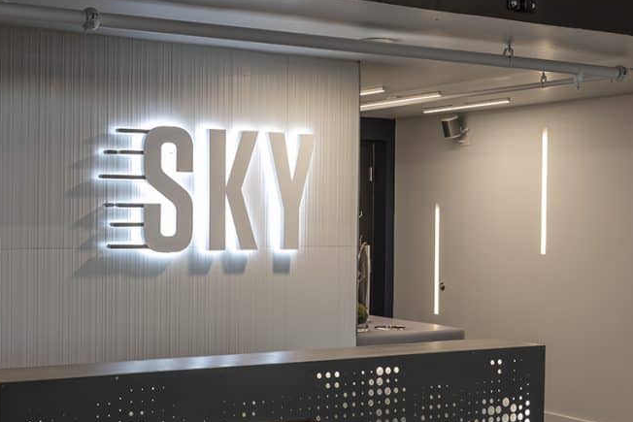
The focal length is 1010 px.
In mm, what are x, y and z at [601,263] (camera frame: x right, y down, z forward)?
(2297, 425, 8237)

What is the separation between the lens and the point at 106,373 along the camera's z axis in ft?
11.1

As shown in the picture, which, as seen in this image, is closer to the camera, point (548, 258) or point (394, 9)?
point (394, 9)

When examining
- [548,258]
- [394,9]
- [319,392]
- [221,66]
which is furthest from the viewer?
[548,258]

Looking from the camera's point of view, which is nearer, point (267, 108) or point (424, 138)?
point (267, 108)

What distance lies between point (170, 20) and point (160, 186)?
3.61 ft

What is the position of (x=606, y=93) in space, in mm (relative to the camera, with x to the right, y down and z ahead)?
(2279, -924, 8059)

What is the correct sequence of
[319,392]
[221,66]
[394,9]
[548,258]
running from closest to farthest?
[319,392], [394,9], [221,66], [548,258]

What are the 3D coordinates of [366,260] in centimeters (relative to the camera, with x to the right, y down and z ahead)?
(37, 36, 740)

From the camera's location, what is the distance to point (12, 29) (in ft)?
17.3

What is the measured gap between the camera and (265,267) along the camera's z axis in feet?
20.1

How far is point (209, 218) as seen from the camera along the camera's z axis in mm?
5859

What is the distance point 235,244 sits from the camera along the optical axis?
19.6 ft

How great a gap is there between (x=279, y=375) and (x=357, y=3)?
1896 millimetres

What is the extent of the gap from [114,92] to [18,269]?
111 centimetres

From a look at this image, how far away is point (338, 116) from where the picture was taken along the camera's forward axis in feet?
21.0

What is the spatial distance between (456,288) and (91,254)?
500cm

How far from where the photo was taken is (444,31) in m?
5.50

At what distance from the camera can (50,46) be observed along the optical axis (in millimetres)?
5372

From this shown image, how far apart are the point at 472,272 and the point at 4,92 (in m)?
5.43

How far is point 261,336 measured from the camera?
6.12 metres

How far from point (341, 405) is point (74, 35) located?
2.69 metres
